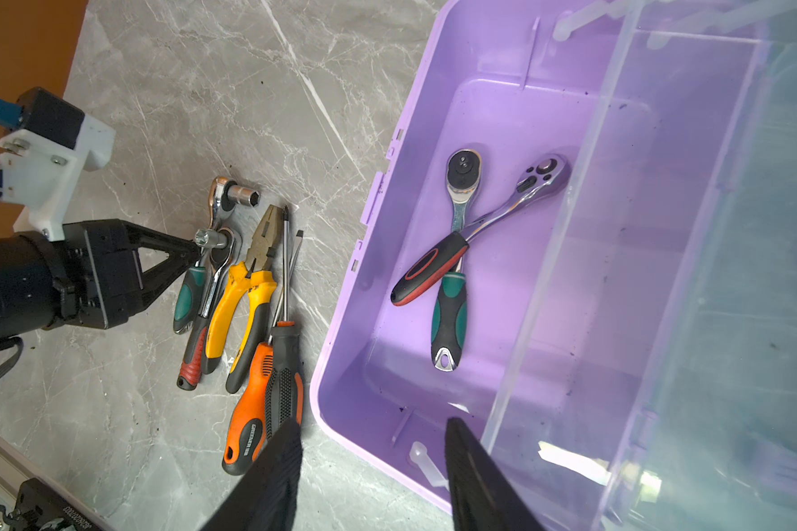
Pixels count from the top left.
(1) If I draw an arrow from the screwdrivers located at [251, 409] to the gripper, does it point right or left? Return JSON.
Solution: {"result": "right"}
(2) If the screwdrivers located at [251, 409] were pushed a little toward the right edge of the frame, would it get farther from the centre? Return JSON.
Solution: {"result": "no"}
